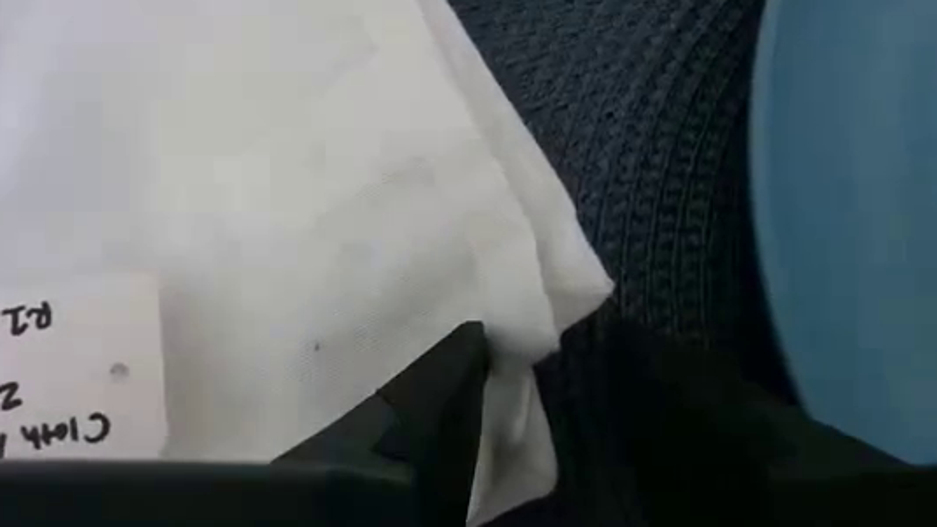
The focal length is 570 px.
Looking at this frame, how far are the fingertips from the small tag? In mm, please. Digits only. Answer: 92
